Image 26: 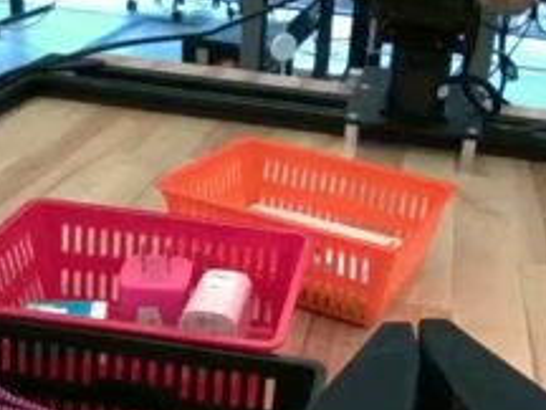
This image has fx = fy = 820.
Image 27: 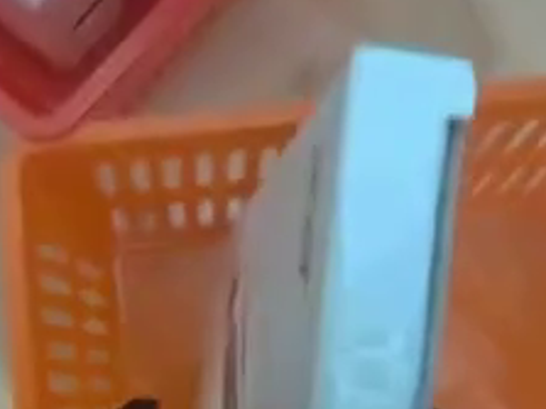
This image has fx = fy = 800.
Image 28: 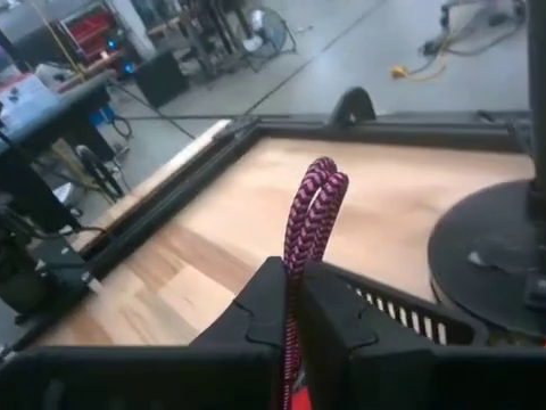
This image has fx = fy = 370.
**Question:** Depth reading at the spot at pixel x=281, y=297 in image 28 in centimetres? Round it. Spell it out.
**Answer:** eight centimetres

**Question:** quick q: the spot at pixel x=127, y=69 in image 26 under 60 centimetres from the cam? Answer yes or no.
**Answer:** no

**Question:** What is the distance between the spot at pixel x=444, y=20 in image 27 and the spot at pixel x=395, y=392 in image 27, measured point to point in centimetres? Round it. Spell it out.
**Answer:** seventeen centimetres

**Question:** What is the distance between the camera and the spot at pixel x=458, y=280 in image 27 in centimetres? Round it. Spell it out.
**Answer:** twenty-one centimetres

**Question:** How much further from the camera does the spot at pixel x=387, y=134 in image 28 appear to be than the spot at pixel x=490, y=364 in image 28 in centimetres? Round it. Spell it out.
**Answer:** thirty-seven centimetres

